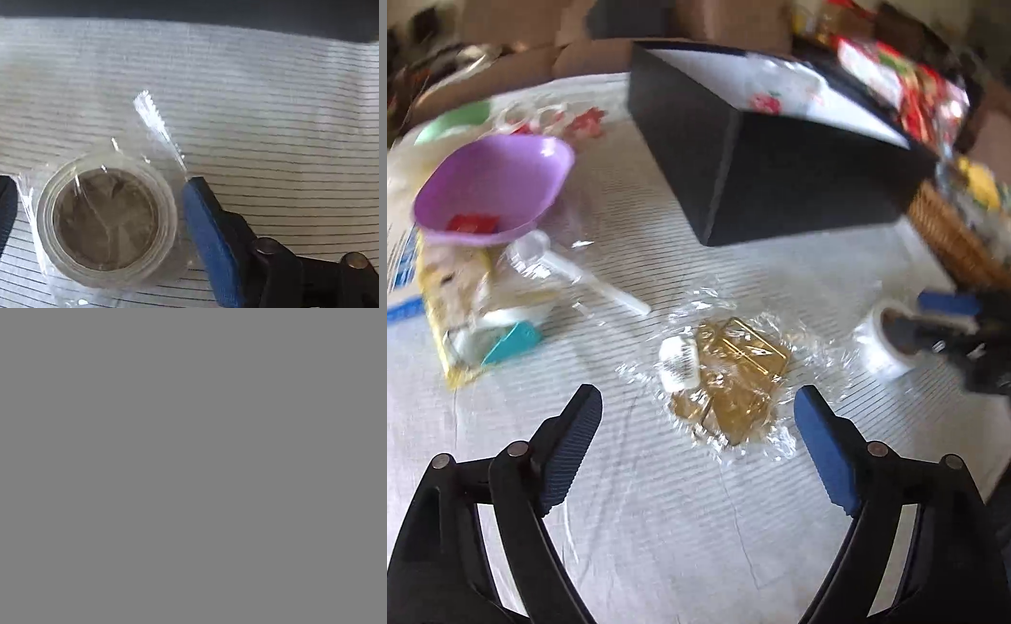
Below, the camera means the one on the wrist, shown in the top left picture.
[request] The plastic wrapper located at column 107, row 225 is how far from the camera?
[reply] Around 0.133 meters.
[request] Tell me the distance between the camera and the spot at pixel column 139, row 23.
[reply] Around 0.196 meters.
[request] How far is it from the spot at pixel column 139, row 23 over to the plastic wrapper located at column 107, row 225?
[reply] Around 0.129 meters.
